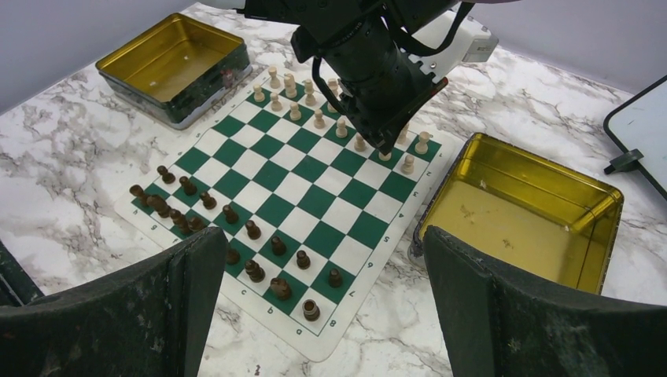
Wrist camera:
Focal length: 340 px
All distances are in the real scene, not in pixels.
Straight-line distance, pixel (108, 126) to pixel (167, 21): 21 centimeters.
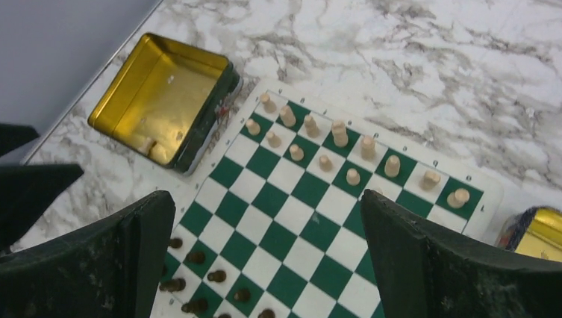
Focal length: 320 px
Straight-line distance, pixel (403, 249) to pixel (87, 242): 9 centimeters.
